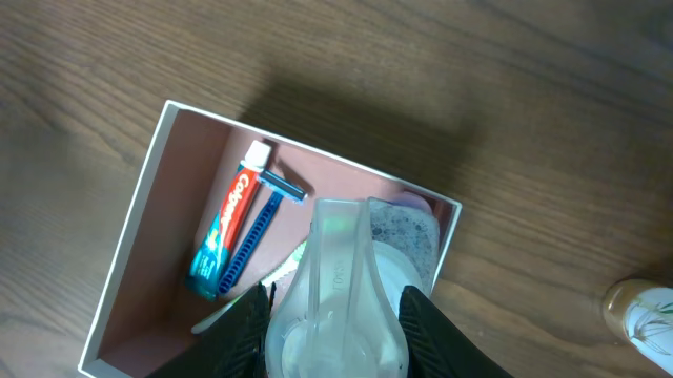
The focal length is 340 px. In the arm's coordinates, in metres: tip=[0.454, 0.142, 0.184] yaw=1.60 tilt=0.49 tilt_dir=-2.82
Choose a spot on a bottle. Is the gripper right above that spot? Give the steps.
Bottle: pixel (638, 299)
Where the gripper would land: (332, 312)
Error right in the picture: about 0.180 m
Error up in the picture: about -0.033 m (as if seen from straight overhead; perspective puts the point's pixel above the landing spot)
Picture right, in the arm's axes = (cos(yaw), sin(yaw)) = (cos(1.60), sin(1.60)) = (-0.029, 1.000)
Picture up, in the arm's axes = (-sin(yaw), cos(yaw)) = (-1.000, -0.029)
Move = error right * picture right + error up * picture up = 0.180 * (-0.029, 1.000) + (-0.033) * (-1.000, -0.029) = (0.028, 0.181) m
Target = tip + move = (0.454, 0.142) + (0.028, 0.181) = (0.482, 0.323) m
Distance to move = sqrt(0.028^2 + 0.181^2) = 0.183 m
Lined up (within 0.02 m)? 0.183 >= 0.02, so no
